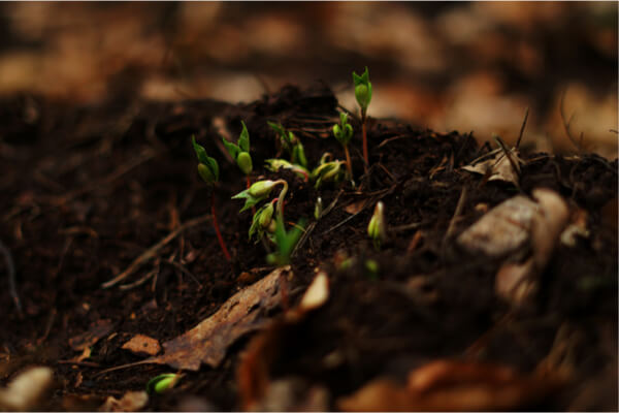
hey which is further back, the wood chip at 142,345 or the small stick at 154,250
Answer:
The small stick lies farther out.
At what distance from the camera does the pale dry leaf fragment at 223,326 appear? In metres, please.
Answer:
It's 0.21 metres away.
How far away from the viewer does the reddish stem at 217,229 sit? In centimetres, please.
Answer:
Roughly 24 centimetres from the viewpoint.
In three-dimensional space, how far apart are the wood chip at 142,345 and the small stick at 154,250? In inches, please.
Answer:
The distance is about 2 inches.
